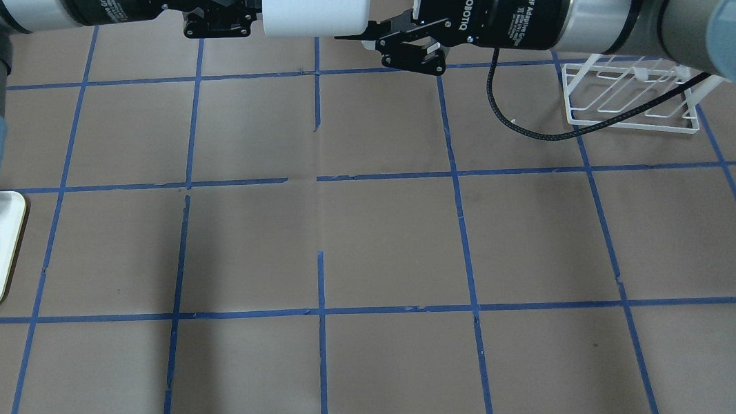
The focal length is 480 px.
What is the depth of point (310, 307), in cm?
78.9
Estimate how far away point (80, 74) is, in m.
1.014
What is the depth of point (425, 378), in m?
0.738
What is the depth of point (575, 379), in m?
0.724
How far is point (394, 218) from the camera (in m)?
0.843
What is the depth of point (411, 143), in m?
0.904
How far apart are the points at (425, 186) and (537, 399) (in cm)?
37.3
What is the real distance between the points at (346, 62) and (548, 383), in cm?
67.2
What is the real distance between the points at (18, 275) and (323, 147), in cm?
58.3
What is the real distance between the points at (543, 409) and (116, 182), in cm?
80.7
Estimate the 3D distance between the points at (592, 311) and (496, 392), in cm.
20.8
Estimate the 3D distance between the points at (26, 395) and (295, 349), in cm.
42.7
